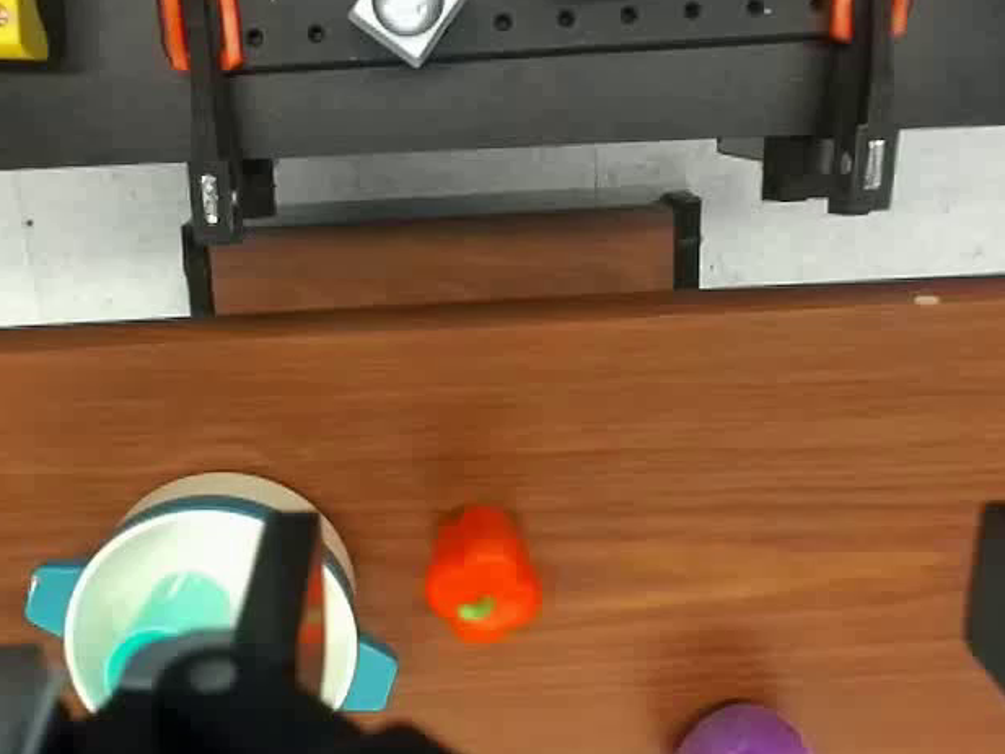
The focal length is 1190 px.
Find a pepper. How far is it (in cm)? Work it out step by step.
Location: (478, 582)
Edges: (454, 516), (501, 638)
Size in the image = √((501 - 454)² + (638 - 516)²) = 131 px
Real size ≈ 5.9 cm
Distance = focal length × real size / size in the image = 1190 × 5.9 / 131 = 53.6 cm
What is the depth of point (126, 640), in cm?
50.8
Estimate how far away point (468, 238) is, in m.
0.815
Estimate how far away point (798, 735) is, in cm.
60.5
